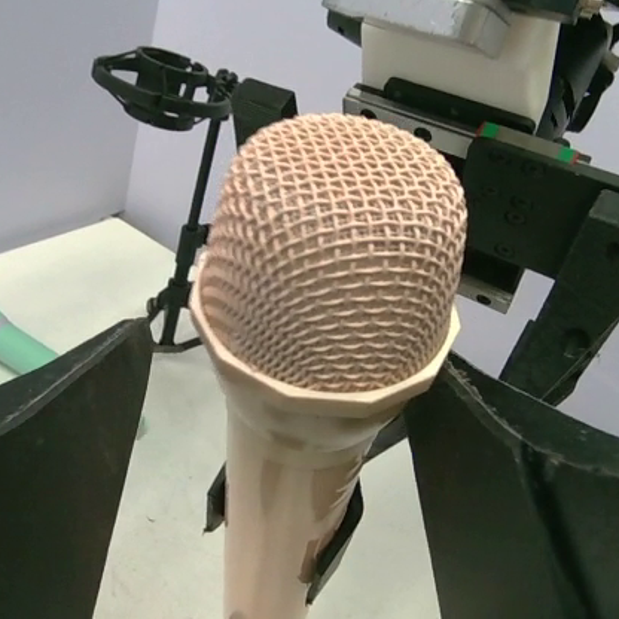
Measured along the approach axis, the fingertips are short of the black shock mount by 256 mm.
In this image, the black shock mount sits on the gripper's left.
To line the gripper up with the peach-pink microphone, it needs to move 12 mm to the right.
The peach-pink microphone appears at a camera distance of 89 mm.
